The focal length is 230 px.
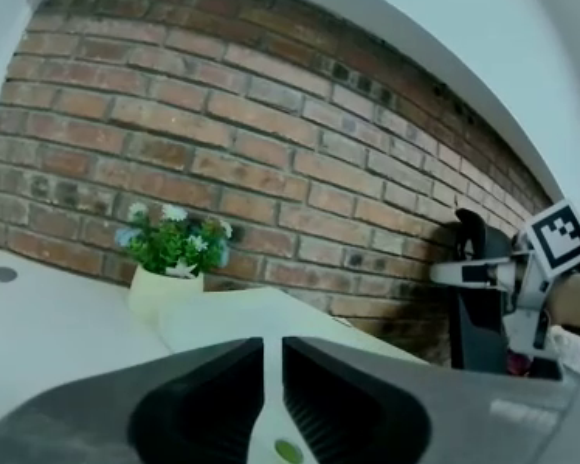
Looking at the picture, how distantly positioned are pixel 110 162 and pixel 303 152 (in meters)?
0.375

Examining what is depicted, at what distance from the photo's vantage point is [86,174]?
1.090 feet

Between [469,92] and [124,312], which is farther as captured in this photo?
[469,92]

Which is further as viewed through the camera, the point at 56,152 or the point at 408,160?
the point at 408,160

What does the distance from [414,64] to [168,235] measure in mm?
743

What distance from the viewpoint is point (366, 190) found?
529 mm

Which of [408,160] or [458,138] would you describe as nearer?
[408,160]

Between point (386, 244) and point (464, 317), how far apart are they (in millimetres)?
242

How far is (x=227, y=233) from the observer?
412 millimetres

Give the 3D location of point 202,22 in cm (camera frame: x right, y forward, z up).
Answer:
(-17.0, 35.2, 42.5)

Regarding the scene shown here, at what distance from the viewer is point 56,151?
0.303 m

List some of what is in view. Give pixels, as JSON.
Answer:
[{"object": "narrow slit", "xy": [273, 346]}]

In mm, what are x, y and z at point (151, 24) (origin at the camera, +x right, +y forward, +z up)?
(-269, 319, 415)

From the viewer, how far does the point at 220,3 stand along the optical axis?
1.164ft

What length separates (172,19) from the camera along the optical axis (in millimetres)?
332

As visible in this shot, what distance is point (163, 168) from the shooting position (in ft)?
1.252

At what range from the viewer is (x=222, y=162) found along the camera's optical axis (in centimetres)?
41.5

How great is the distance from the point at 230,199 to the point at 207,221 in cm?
6.4
